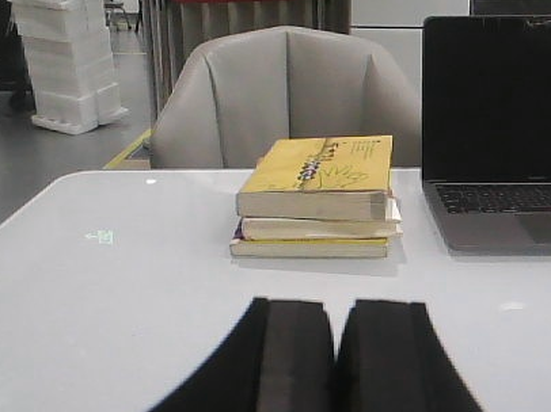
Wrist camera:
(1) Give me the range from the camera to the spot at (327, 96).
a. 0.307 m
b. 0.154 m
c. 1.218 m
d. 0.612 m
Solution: c
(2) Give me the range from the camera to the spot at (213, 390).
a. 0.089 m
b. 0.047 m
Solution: a
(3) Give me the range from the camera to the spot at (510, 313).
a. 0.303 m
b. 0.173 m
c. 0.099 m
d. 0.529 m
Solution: d
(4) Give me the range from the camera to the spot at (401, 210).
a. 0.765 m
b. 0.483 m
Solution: a
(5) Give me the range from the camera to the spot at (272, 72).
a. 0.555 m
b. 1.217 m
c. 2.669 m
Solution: b
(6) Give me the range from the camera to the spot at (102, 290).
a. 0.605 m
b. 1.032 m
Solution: a
